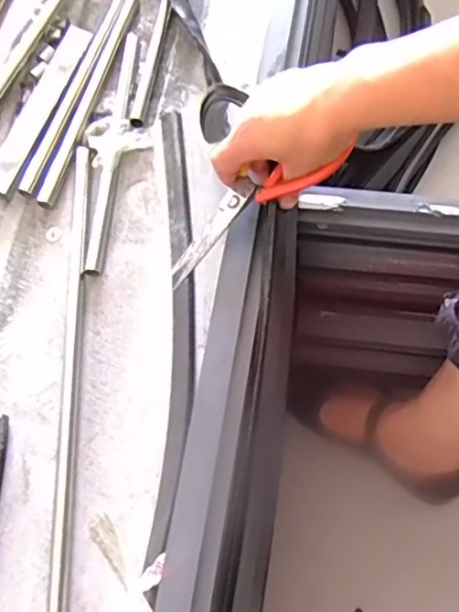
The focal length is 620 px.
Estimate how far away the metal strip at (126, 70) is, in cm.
98.2
